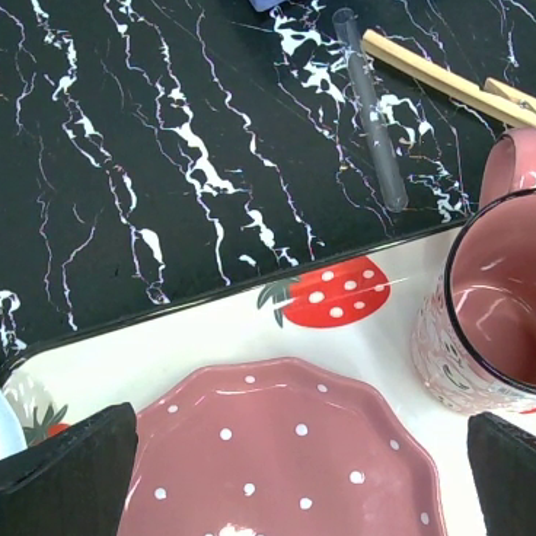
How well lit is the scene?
Brightly and clearly lit.

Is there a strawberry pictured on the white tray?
Yes, a red strawberry is pictured on the white tray.

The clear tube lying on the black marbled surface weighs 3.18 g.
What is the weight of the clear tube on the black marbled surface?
The clear tube weighs 3.18 g.

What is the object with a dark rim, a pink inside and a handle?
It is a mug.

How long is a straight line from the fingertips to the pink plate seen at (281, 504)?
Around 184 mm

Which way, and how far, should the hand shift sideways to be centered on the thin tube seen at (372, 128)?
Right by 40 mm

